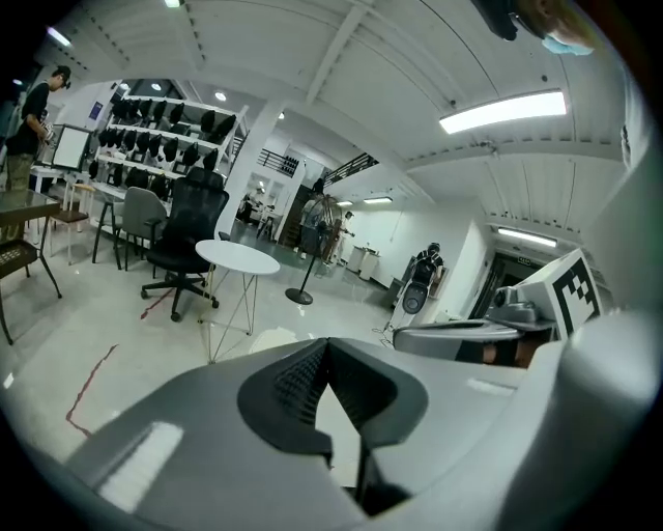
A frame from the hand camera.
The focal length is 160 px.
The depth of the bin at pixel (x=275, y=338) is sixty-eight centimetres.
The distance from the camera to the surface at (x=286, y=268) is two hundred forty-three centimetres.
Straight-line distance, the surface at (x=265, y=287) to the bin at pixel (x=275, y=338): one hundred forty-seven centimetres.
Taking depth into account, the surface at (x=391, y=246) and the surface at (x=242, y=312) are three hundred eighty-five centimetres apart.
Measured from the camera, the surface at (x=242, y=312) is one hundred thirty-three centimetres away.
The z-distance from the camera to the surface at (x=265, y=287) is two hundred two centimetres.
